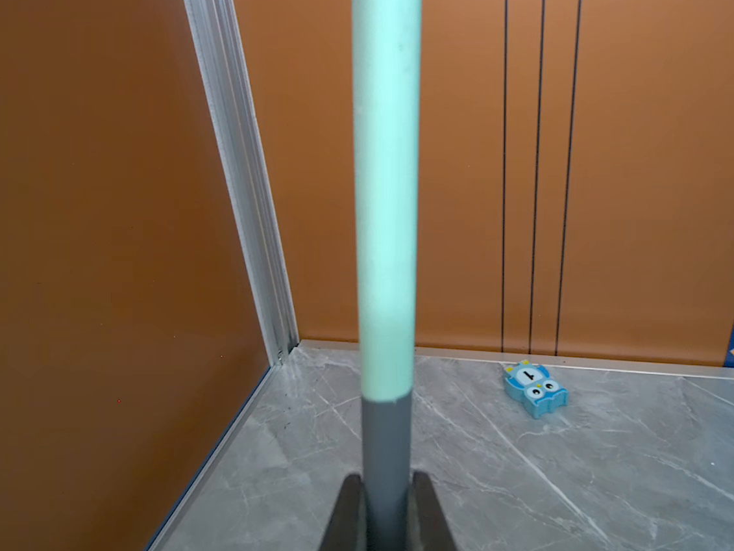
Query: Now determine: the point at (261, 166) or the point at (175, 141), which is farther from the camera?
Result: In this photo, of the point at (261, 166) and the point at (175, 141), the more distant one is the point at (261, 166).
Query: How much further away from here is the point at (17, 550) than the point at (368, 396)?
Result: The extra depth of the point at (17, 550) over the point at (368, 396) is 0.272m.
Query: Please tell me the depth of the point at (531, 530) as seen from the camera.
Result: The distance from the camera to the point at (531, 530) is 0.389m.
